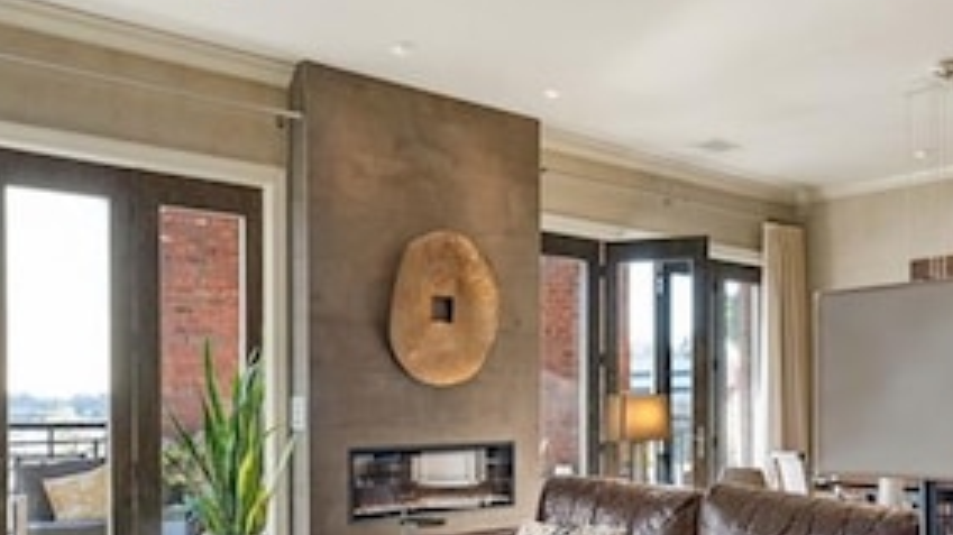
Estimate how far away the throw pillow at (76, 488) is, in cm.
466.4
